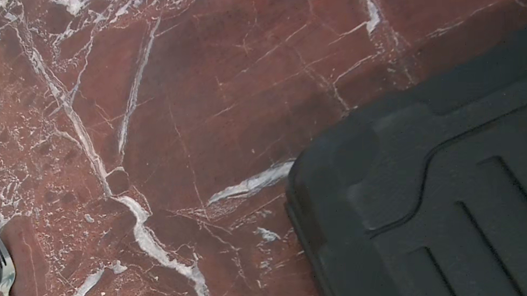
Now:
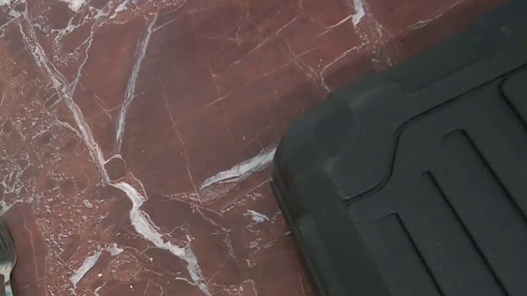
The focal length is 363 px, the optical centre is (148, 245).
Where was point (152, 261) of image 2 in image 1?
[158, 280]
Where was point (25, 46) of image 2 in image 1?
[22, 51]
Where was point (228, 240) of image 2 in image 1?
[238, 259]
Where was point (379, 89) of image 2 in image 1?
[406, 110]
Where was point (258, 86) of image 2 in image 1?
[267, 96]
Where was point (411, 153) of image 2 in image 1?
[442, 181]
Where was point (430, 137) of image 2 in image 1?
[463, 164]
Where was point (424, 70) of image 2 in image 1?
[455, 91]
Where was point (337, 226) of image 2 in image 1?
[361, 259]
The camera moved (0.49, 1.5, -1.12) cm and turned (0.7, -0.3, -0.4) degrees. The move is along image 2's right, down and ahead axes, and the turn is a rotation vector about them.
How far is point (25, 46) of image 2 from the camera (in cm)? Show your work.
Match in image 1: (22, 51)
Lens distortion: small, but non-square pixels can throw off triangulation
Estimated depth ≈ 36.9 cm
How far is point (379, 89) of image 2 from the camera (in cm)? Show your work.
Match in image 1: (406, 110)
Lens distortion: small, but non-square pixels can throw off triangulation
Estimated depth ≈ 15.7 cm
